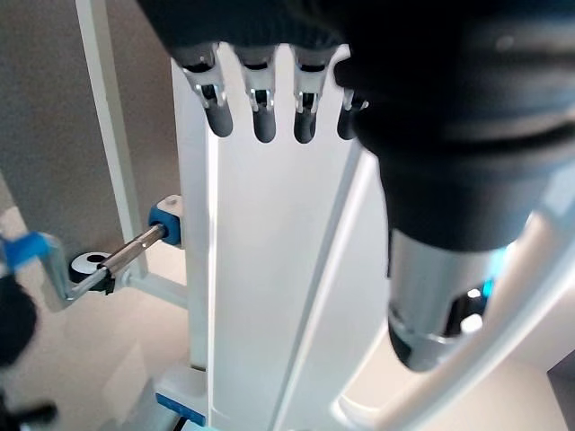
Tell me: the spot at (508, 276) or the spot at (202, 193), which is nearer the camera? The spot at (508, 276)
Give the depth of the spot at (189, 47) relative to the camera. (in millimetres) 81 millimeters
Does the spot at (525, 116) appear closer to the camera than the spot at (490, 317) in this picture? Yes
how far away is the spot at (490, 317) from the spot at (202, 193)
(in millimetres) 286 millimeters
